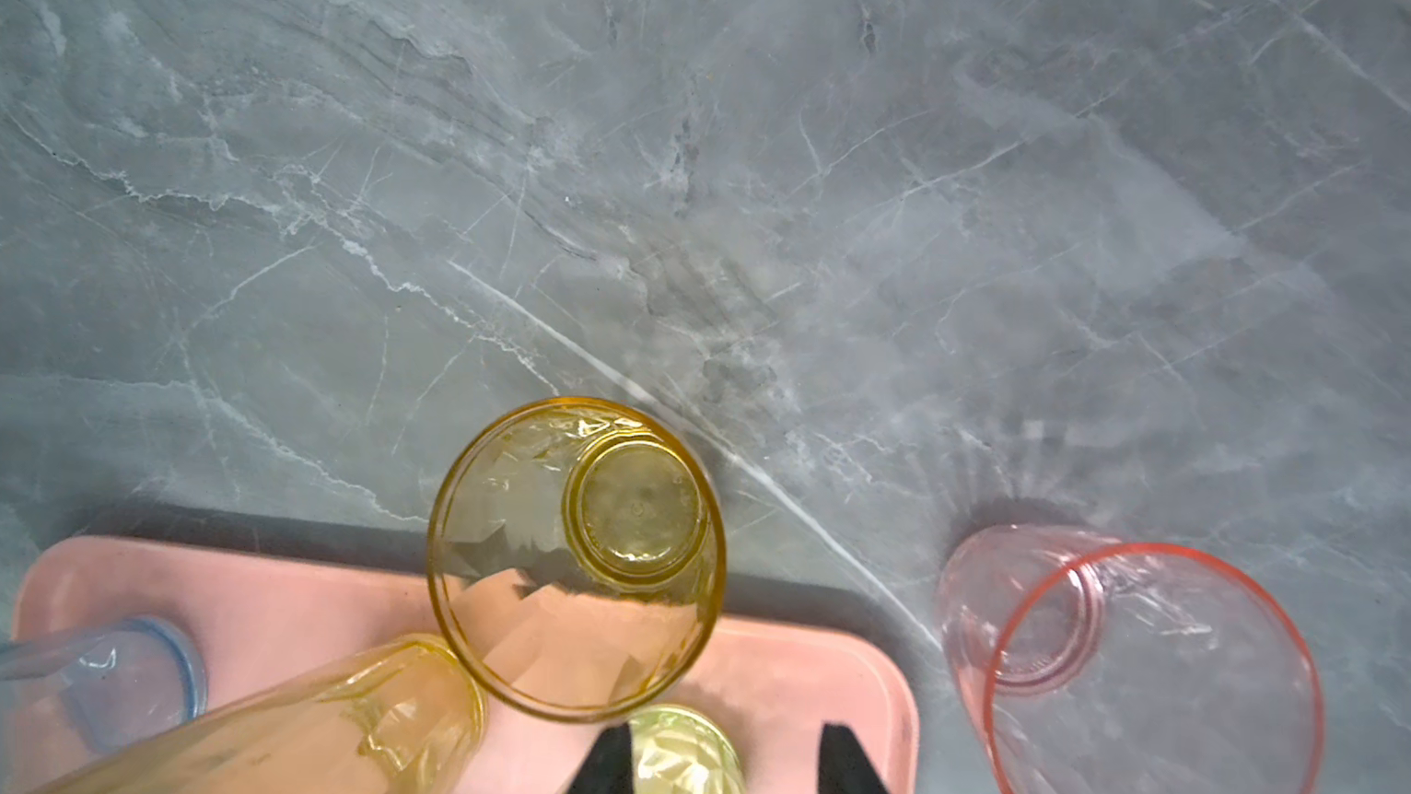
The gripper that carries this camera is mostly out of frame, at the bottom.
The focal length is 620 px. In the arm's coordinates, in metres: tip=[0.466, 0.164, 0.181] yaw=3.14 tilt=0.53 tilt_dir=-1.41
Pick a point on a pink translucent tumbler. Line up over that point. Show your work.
Pink translucent tumbler: pixel (1131, 663)
Going straight down, the gripper lands at: (750, 556)
Offset right in the image ~ 0.148 m
Offset up in the image ~ -0.038 m
Image right, in the arm's axes = (cos(yaw), sin(yaw)) = (cos(3.14), sin(3.14)) = (-1.000, 0.002)
Image up, in the arm's axes = (-sin(yaw), cos(yaw)) = (-0.002, -1.000)
Move = offset right * image right + offset up * image up = 0.148 * (-1.000, 0.002) + (-0.038) * (-0.002, -1.000) = (-0.148, 0.038) m
New position = tip + move = (0.466, 0.164) + (-0.148, 0.038) = (0.318, 0.202) m
Length of the move = sqrt((-0.148)**2 + 0.038**2) = 0.153 m
Lined up already (within 0.02 m)? 0.153 >= 0.02, so no
